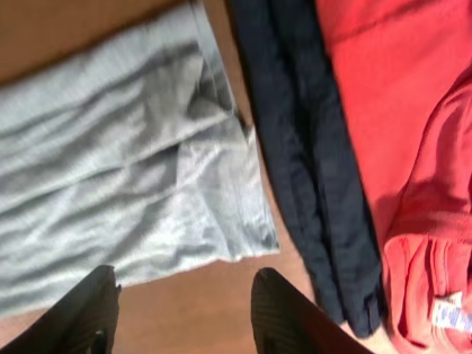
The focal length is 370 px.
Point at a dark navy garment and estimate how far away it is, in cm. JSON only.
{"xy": [313, 173], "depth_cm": 25.5}
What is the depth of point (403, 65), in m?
0.211
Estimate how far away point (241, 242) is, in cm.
28.8
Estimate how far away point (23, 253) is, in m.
0.299
